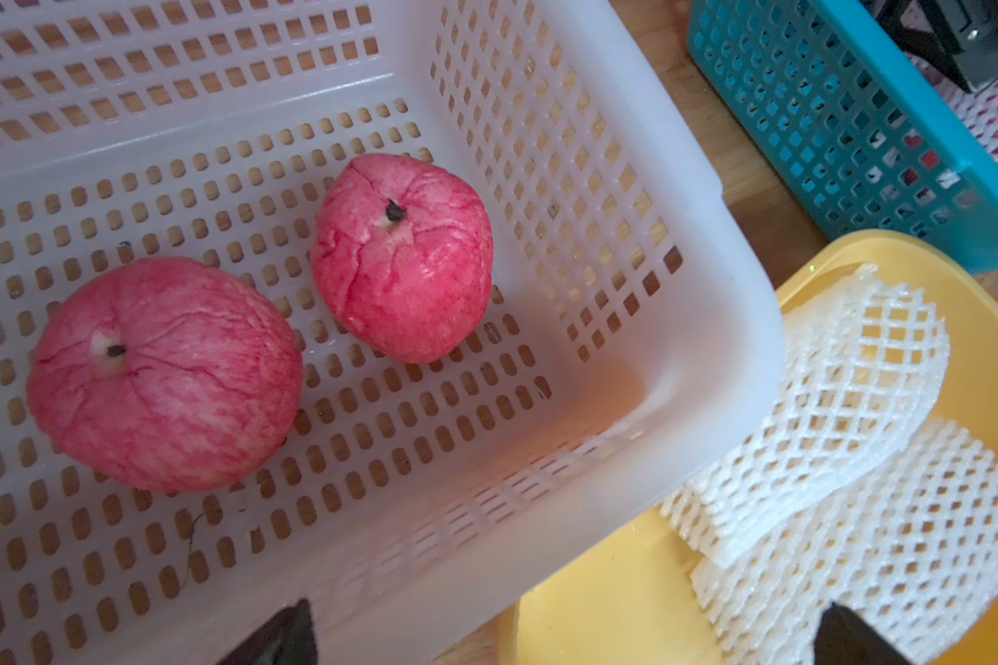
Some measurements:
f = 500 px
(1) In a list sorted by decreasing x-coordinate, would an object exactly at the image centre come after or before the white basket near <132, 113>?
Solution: before
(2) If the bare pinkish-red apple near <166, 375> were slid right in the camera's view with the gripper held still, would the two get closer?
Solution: yes
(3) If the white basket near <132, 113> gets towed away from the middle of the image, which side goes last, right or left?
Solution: right
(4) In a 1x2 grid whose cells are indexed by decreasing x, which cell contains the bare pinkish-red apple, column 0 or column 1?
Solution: column 1
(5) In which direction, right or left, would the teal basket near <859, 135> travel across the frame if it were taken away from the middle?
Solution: right
